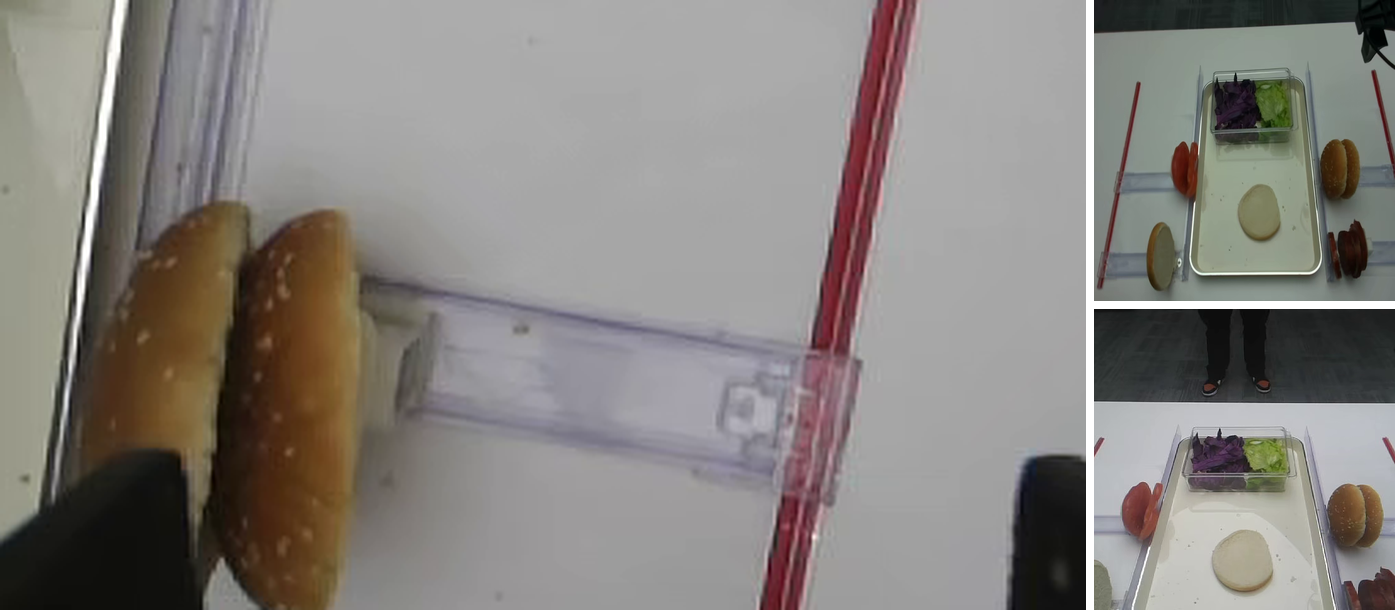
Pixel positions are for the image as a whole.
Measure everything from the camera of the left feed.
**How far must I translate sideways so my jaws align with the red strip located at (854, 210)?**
6.6 cm right

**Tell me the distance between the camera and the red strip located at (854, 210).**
34.6 cm

